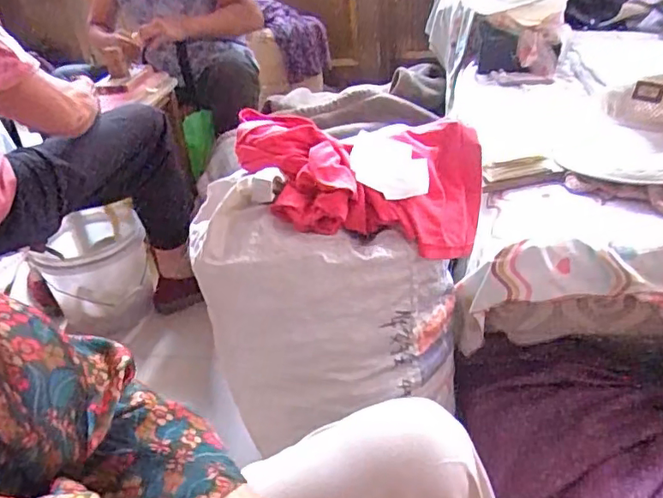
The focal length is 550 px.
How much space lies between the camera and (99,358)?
336 millimetres

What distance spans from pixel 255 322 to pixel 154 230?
0.643 metres

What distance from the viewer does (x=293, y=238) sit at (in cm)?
62.7

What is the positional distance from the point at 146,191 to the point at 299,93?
755 mm

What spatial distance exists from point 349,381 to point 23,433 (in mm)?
502

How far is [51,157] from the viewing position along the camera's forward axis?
907 millimetres

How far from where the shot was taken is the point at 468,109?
4.526 ft

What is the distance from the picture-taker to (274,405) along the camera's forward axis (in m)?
0.755

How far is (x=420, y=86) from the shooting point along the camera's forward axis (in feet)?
5.002

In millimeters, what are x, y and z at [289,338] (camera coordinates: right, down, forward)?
(-51, 106, 660)

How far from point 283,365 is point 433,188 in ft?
0.930

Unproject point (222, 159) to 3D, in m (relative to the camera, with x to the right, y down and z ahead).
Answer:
(-0.297, -0.242, 1.495)

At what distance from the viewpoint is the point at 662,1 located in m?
1.545

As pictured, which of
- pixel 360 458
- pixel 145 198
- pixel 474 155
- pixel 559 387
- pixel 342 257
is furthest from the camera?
pixel 145 198

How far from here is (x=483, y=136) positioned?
1436mm

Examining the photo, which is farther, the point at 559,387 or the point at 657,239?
the point at 559,387

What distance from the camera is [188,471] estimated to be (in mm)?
301

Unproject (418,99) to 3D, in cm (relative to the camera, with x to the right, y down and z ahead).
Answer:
(24.0, -41.4, 151.4)

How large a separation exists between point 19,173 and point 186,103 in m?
0.840

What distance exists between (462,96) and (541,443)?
0.879m

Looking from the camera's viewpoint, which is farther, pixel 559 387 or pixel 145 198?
pixel 145 198

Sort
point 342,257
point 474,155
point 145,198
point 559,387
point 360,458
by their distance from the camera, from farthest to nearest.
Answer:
point 145,198
point 559,387
point 474,155
point 342,257
point 360,458

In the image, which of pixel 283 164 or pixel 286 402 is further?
pixel 286 402
